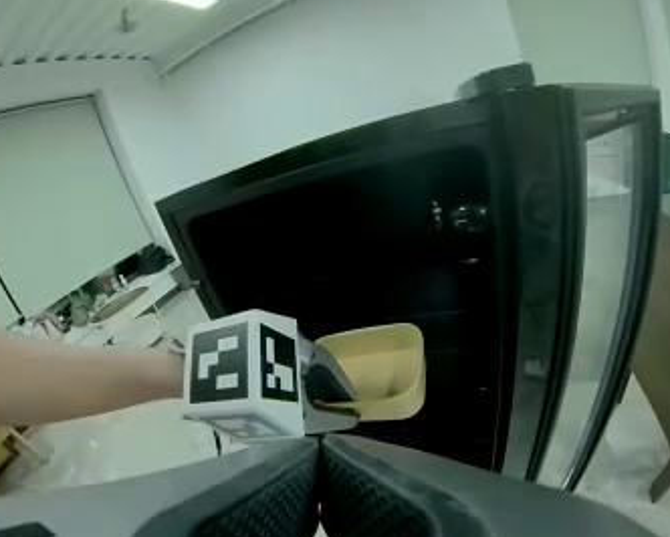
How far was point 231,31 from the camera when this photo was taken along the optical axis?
3031 millimetres

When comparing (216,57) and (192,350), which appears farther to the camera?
(216,57)

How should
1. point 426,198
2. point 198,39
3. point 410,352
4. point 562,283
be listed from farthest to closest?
1. point 198,39
2. point 410,352
3. point 426,198
4. point 562,283

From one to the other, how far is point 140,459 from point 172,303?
2.068 m

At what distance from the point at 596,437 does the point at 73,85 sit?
4.588 meters

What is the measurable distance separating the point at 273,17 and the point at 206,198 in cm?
381.7

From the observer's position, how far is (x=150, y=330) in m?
2.444

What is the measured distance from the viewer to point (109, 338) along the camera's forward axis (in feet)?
7.963

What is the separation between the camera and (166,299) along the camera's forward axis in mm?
3184

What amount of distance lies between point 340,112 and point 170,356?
3.455m

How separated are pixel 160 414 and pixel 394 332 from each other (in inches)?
74.16

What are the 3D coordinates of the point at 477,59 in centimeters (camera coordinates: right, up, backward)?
(141.7, 209.2, -258.8)

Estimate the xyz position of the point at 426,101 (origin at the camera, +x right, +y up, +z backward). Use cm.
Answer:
(94.6, 172.1, -289.4)

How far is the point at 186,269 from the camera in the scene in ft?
1.177

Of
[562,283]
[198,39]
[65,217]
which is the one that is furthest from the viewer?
[198,39]

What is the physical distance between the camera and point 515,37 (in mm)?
2412

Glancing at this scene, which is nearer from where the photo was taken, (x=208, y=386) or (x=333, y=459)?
(x=333, y=459)

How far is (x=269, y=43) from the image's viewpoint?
3.019 m

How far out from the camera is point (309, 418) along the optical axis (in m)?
0.265

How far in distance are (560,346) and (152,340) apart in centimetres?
291.0

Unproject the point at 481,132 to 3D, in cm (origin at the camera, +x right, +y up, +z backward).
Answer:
(10.8, 10.1, -20.5)

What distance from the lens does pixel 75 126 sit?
8.627ft

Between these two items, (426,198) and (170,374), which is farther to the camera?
(426,198)
